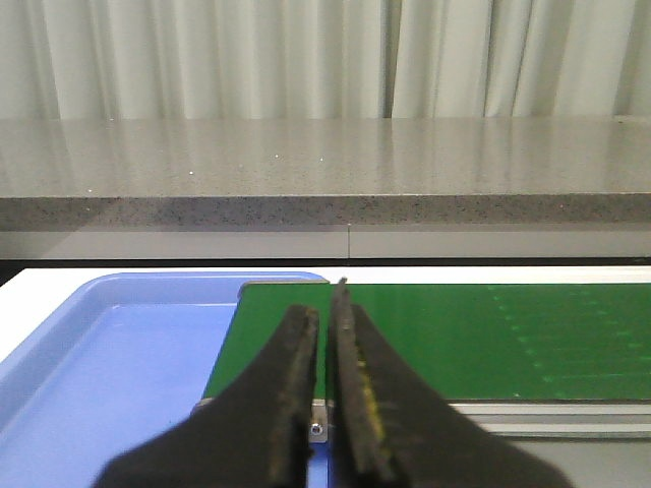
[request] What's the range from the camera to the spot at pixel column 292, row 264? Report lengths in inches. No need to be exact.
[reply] about 25 inches
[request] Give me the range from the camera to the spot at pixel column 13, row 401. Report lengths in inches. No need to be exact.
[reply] about 15 inches
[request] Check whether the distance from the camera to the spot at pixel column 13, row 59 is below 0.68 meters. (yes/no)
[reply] no
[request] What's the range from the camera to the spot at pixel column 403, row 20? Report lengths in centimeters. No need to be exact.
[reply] about 107 centimeters
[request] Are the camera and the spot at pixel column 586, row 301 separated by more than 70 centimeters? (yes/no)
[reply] no
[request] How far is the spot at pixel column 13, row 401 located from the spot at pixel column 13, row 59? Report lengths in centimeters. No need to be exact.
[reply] about 101 centimeters
